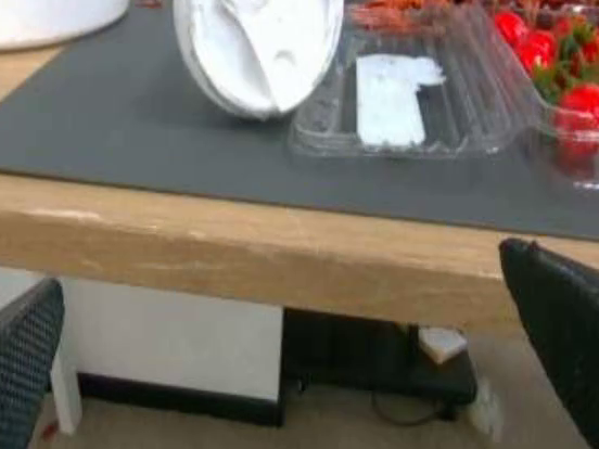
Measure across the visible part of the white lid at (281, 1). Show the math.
Real size ≈ 8.4 cm
Edge pixels: (175, 1), (342, 1)
Size in the image = 342 - 175 = 167 px
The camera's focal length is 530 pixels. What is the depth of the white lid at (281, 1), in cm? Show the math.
Depth = focal length · real size / size in the image = 530 · 8.4 / 167 = 26.7 cm
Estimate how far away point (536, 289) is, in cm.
10.5
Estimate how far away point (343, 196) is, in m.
0.236
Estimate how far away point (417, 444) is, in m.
1.095
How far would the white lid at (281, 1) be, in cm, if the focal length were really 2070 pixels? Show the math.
Depth = focal length · real size / size in the image = 2070 · 8.4 / 167 = 104.1 cm
